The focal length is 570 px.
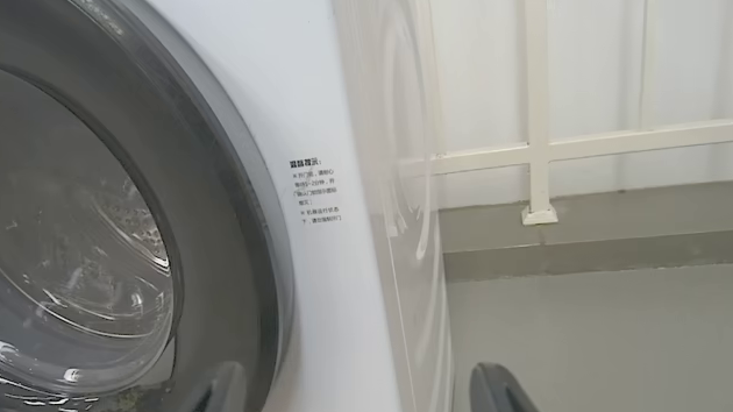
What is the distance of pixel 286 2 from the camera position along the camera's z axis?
1.110ft

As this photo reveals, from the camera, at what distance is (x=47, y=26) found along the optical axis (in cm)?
32.7

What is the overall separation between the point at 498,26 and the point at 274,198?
85.3cm

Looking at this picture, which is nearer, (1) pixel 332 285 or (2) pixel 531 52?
(1) pixel 332 285

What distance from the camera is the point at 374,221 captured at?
38.5 cm

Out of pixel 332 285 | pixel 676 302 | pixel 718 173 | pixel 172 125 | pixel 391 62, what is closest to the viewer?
pixel 172 125

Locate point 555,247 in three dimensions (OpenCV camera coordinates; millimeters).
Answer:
(366, 82, 1125)

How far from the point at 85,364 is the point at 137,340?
6.8cm

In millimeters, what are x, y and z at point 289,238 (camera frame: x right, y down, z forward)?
(-53, 22, 391)

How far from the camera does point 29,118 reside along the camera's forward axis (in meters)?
0.413

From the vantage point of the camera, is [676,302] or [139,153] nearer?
[139,153]

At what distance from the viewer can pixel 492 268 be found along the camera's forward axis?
1.155 metres

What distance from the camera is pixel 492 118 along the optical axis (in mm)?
1168

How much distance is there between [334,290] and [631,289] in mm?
831

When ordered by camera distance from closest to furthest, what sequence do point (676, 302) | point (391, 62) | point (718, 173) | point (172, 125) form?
1. point (172, 125)
2. point (391, 62)
3. point (676, 302)
4. point (718, 173)

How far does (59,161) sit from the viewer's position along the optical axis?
1.396 feet

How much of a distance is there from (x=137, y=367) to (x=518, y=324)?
0.714m

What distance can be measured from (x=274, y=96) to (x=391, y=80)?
13.5 centimetres

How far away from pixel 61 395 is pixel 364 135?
0.357 metres

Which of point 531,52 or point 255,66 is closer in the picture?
point 255,66

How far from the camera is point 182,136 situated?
0.326 meters

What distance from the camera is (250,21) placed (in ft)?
1.132

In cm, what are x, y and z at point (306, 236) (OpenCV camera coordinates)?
(-4.1, 2.1, 38.9)
